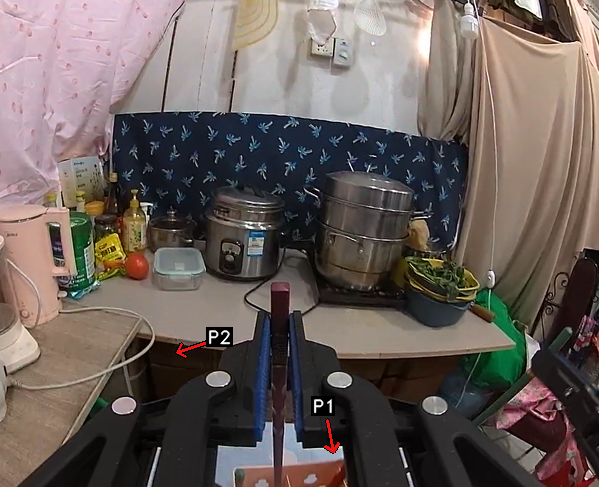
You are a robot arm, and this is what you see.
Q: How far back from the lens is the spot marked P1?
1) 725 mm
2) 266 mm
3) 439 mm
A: 3)
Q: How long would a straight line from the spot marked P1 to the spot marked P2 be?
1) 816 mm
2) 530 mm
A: 2)
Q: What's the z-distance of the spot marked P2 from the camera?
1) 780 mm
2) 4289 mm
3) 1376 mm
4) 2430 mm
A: 1)
